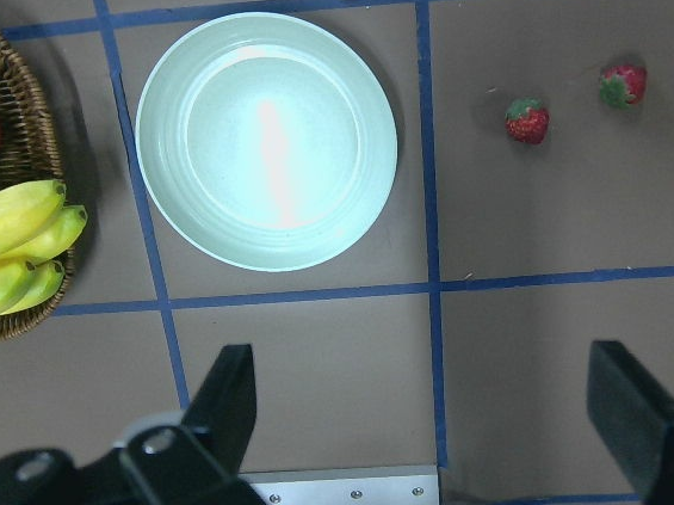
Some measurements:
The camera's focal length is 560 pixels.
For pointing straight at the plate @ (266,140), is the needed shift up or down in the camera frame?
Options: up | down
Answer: up
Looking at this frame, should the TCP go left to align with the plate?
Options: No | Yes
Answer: Yes
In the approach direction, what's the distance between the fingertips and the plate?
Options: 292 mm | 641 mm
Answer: 292 mm
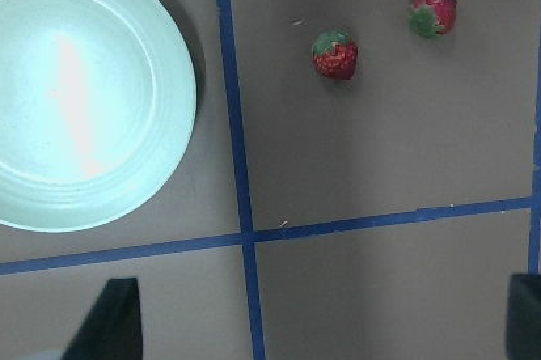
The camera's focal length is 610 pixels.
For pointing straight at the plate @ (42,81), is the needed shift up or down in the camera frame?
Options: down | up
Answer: up
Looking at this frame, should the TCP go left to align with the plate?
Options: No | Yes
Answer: Yes
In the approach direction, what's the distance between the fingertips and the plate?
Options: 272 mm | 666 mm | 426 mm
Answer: 272 mm
